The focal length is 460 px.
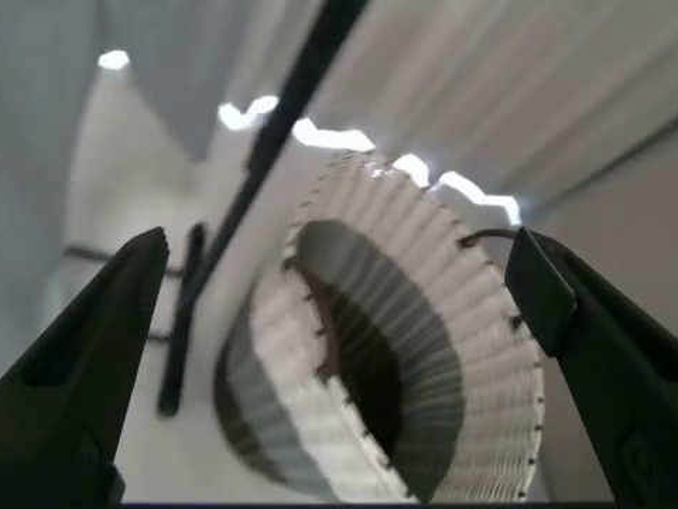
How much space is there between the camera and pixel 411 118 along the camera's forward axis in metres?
1.288

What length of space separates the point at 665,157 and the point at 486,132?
1.384 ft

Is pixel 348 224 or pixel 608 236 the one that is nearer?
pixel 348 224

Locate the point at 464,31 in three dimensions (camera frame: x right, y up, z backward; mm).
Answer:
(286, 512, -1066)

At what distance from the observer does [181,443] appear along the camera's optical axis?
787 mm

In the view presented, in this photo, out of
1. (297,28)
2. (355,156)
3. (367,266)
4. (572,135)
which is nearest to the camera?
(355,156)

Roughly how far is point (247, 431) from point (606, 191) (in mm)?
1069

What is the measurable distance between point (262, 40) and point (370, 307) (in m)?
0.683

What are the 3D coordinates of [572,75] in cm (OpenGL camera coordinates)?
(57.0, 43.8, -115.1)

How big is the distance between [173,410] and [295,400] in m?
0.352

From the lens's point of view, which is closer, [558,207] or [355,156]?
[355,156]

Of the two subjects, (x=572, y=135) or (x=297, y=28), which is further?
(x=572, y=135)

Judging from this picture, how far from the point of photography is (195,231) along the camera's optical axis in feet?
3.262

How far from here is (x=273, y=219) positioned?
1130mm

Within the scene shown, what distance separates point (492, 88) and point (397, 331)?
71.4cm

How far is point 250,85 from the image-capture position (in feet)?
3.817

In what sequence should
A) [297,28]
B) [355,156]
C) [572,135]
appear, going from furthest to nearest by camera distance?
[572,135] → [297,28] → [355,156]

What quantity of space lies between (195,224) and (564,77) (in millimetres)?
960

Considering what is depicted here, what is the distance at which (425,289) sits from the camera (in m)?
0.781

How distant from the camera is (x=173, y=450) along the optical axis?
0.776 meters

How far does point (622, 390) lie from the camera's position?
5.23 inches

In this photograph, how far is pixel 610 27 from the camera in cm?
104.3

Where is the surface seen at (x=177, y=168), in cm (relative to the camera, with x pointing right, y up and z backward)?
(-37.9, 20.1, -104.8)
